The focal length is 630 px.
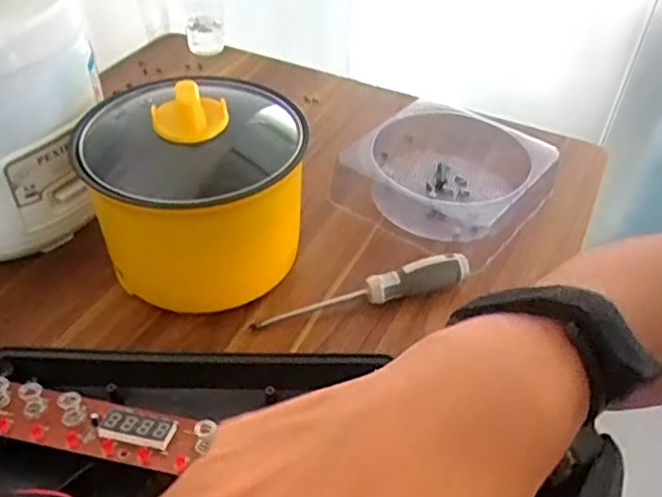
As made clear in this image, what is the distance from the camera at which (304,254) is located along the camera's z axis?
566mm

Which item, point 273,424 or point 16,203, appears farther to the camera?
point 16,203

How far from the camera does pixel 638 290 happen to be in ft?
1.149

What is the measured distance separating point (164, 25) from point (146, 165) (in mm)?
440

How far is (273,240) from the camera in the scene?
1.702ft

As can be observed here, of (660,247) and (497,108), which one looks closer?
(660,247)

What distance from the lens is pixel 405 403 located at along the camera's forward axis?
0.171m

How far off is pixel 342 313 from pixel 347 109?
357mm

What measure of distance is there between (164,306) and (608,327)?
382 millimetres

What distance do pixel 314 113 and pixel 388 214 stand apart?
0.768 feet

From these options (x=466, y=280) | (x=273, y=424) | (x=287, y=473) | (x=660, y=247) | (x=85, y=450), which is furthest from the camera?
(x=466, y=280)

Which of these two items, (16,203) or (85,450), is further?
(16,203)

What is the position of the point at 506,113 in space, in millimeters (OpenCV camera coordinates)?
(643, -496, 2325)

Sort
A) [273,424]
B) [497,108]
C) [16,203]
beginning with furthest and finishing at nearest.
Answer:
[497,108], [16,203], [273,424]

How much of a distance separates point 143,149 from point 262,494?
43.2cm

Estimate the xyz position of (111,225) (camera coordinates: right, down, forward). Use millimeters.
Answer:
(-165, -17, 477)

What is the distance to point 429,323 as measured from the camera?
506mm

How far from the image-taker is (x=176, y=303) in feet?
1.654

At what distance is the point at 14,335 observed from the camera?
490 mm

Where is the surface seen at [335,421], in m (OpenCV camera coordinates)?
(0.001, 0.047, 0.174)

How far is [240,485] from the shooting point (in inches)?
6.42

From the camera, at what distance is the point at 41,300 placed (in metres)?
0.521

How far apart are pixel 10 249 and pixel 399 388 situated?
1.449ft
